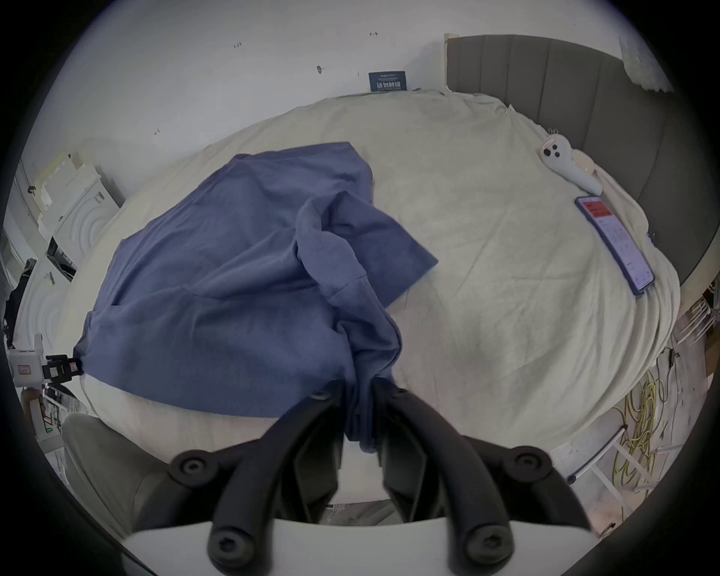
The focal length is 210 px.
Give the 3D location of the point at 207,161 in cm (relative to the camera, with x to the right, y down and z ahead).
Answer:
(-47.4, -39.6, 47.2)

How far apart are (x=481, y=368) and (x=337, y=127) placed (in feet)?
1.595

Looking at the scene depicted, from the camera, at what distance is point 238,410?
14.2 cm

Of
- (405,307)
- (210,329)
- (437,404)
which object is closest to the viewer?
(437,404)

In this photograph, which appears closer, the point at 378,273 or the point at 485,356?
the point at 485,356

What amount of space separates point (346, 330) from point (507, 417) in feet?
0.429

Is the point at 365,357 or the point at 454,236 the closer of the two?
the point at 365,357

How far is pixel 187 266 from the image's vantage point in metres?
0.220

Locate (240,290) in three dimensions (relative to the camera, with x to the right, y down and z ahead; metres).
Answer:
(-0.117, 0.002, 0.186)

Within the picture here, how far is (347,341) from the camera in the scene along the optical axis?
0.448 ft

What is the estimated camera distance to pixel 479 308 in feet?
0.472

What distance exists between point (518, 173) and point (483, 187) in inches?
3.57

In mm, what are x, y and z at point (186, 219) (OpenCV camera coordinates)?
(-300, -118, 274)

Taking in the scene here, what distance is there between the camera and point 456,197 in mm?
205

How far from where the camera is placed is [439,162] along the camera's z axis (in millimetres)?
244

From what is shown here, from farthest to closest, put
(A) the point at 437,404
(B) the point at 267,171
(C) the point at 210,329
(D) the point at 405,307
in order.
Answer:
(B) the point at 267,171, (C) the point at 210,329, (D) the point at 405,307, (A) the point at 437,404

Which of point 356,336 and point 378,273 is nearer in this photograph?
point 356,336

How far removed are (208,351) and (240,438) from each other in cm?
8.6

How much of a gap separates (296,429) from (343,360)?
70 millimetres

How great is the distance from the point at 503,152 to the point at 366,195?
25.6cm

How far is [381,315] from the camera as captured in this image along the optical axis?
0.460 feet

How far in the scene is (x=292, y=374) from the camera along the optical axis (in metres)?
0.149

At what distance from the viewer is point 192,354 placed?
165 mm
